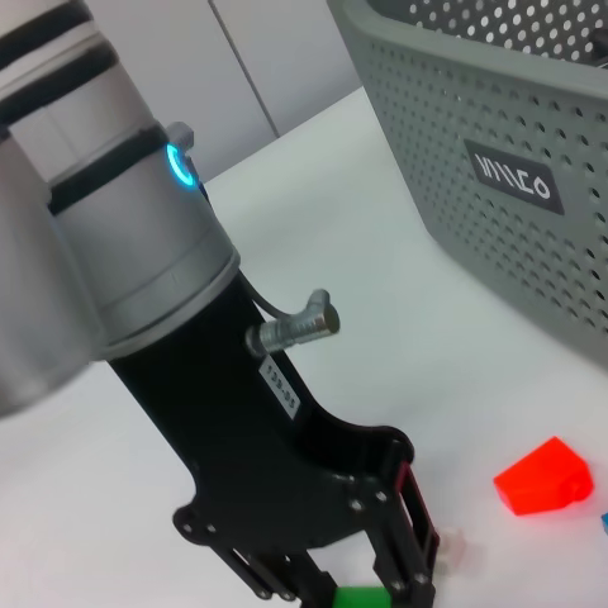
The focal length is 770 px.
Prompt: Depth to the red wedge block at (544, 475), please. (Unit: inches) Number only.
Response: 12

